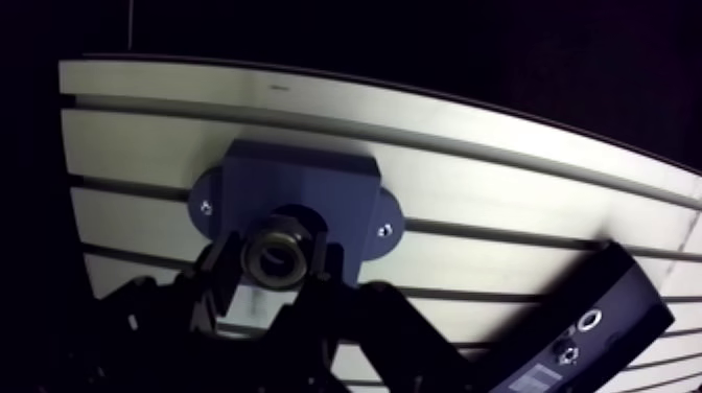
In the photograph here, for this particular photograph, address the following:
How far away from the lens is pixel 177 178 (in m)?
0.208

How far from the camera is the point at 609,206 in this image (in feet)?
0.765

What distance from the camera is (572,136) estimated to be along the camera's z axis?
0.208 m

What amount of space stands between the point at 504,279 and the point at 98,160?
0.268 metres

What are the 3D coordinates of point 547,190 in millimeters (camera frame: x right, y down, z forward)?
(124, -10, 225)

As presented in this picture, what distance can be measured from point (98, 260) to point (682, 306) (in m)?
0.527

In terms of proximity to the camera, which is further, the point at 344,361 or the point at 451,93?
the point at 344,361

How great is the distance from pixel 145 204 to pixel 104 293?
9.0cm

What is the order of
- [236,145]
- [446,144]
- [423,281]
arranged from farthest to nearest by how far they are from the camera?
[423,281]
[446,144]
[236,145]

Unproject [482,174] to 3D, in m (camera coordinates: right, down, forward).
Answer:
(0.076, -0.019, 0.217)

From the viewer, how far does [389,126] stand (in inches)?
8.15

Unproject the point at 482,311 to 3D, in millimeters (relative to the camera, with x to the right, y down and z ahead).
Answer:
(97, 75, 269)

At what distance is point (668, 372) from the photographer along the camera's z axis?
0.363m

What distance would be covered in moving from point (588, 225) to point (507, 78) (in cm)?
12.4

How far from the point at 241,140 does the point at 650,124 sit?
0.258 metres

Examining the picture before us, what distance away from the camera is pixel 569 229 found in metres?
0.239

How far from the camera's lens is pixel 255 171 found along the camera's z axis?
0.183m

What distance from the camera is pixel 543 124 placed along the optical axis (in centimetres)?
20.5

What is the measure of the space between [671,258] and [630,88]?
0.579 feet

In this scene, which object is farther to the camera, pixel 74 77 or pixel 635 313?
pixel 635 313

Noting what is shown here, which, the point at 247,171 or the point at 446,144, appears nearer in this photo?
the point at 247,171

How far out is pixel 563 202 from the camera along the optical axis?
0.229 m

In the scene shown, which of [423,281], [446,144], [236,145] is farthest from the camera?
[423,281]
